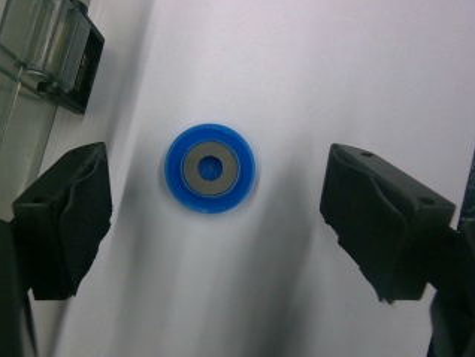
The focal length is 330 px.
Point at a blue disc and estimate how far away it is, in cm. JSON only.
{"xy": [209, 162], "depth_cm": 10.8}
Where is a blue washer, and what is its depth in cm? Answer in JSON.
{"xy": [209, 203], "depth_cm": 10.6}
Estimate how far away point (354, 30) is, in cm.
11.6
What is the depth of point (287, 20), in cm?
11.6
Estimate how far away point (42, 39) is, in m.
0.081
